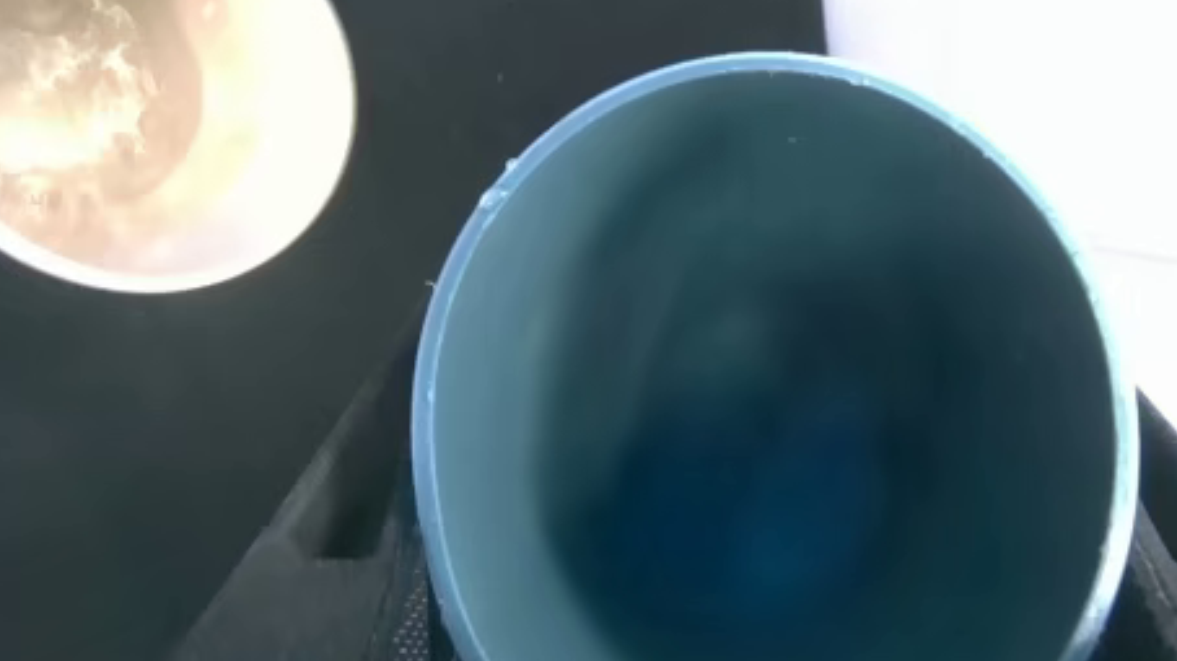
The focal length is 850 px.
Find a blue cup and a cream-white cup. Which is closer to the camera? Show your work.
Blue cup: pixel (779, 436), depth ≈ 13.0 cm
Cream-white cup: pixel (110, 73), depth ≈ 23.2 cm
Depths: 13.0 < 23.2
Closer to the camera: blue cup
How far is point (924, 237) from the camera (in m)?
0.10
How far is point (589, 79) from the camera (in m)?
0.37
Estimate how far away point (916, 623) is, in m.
0.10
